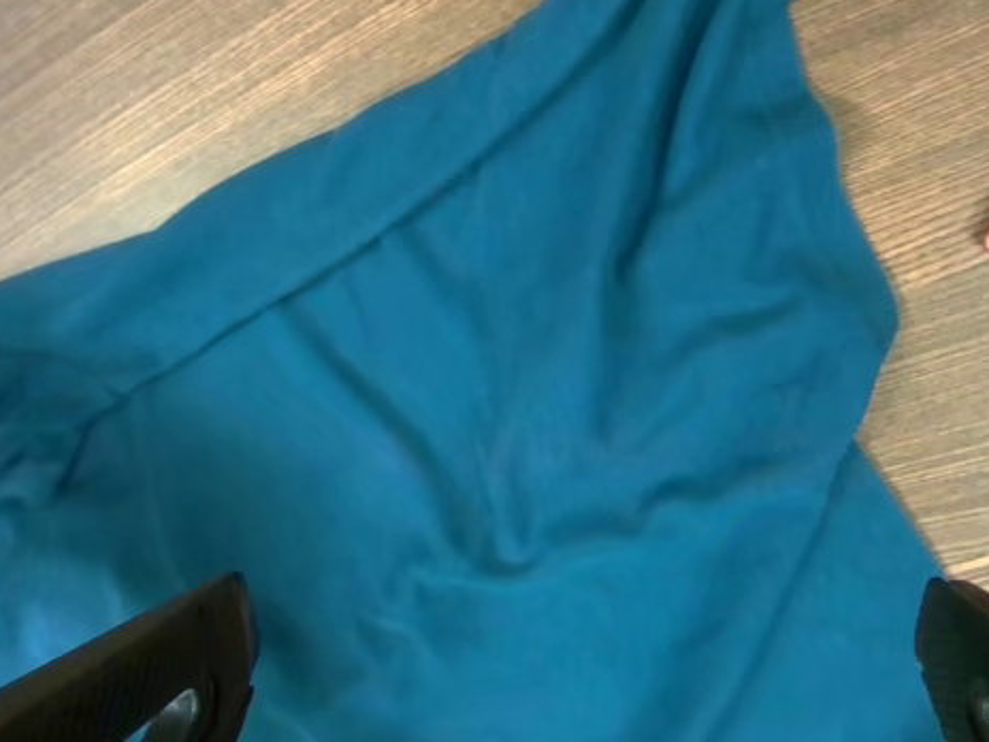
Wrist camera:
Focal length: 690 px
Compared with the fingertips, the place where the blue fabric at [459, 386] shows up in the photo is higher.
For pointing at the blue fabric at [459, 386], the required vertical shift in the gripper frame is down.
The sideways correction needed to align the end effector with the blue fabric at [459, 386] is 3 in to the left.
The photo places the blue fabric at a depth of 13 in.
